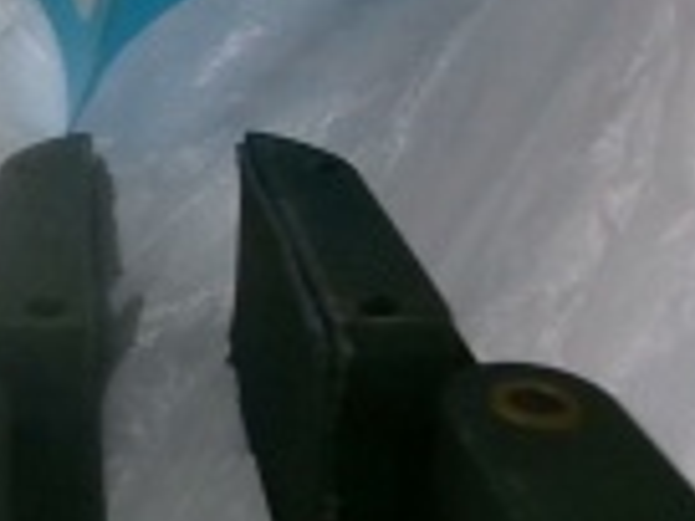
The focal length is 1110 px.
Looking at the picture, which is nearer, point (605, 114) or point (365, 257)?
point (365, 257)

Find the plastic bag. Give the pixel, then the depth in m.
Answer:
(636,181), 0.165 m

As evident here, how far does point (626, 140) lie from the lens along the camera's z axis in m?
0.166

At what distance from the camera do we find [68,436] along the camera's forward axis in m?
0.075

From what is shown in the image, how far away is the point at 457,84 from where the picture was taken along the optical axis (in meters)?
0.158

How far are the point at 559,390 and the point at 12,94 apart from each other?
0.224 feet

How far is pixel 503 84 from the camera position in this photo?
0.161 metres

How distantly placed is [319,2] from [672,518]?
0.093 m

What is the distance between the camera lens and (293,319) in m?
0.086

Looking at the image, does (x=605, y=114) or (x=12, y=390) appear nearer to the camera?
(x=12, y=390)

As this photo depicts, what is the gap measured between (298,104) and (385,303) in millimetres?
66

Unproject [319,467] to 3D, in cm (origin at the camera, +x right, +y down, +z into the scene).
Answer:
(-0.2, 1.4, 8.0)

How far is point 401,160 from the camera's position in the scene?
0.489ft

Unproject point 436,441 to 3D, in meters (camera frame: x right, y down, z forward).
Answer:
(0.005, 0.012, 0.078)

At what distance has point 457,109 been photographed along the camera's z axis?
6.14 inches

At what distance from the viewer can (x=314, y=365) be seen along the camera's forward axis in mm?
81

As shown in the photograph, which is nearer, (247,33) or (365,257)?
(365,257)

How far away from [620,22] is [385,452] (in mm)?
111
